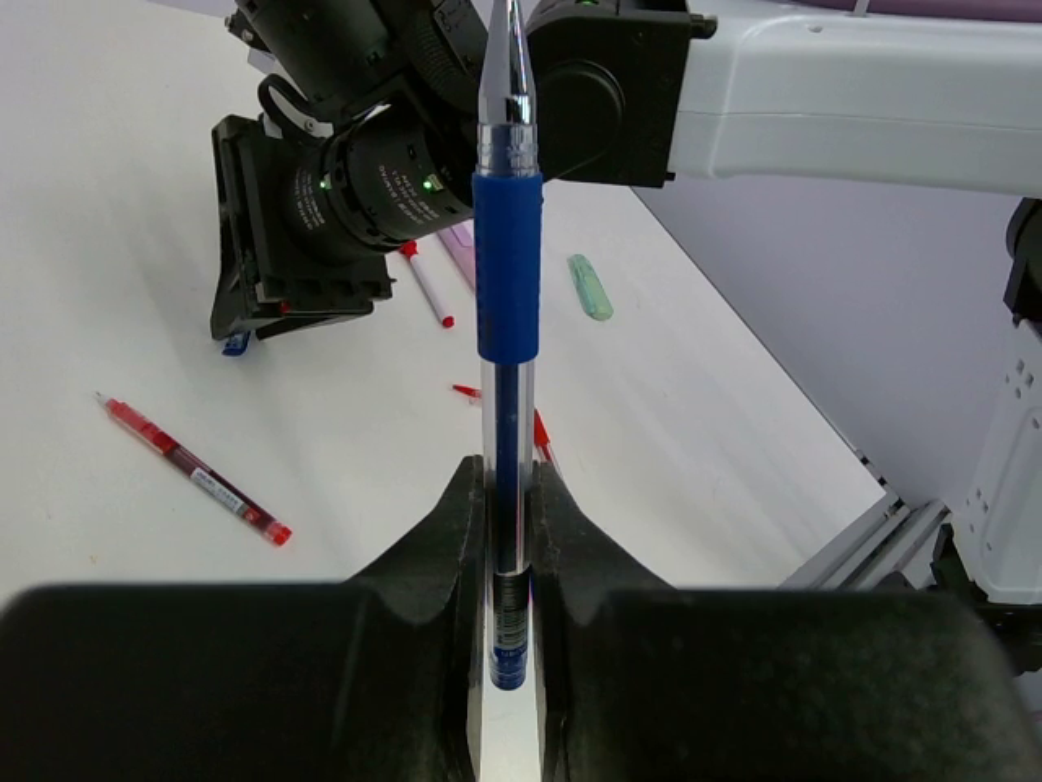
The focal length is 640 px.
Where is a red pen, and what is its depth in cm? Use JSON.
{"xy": [212, 481], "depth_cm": 32.0}
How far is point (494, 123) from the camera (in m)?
0.084
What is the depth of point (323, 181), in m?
0.281
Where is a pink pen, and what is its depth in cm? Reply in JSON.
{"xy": [458, 240], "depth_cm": 55.1}
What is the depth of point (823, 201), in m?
0.778
